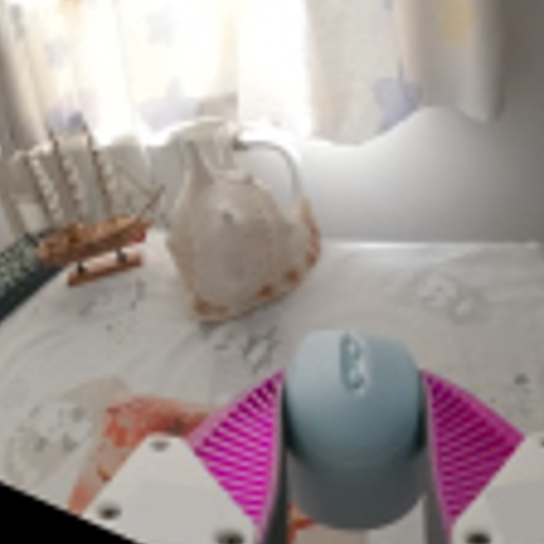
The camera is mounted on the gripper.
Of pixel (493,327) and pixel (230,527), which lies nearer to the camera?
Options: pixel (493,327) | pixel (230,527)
pixel (230,527)

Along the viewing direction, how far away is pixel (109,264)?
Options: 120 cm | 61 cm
61 cm

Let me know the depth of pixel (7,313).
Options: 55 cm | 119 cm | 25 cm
55 cm

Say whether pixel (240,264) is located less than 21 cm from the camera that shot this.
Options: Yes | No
No

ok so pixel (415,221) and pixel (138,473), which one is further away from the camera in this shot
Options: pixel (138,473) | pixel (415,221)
pixel (415,221)

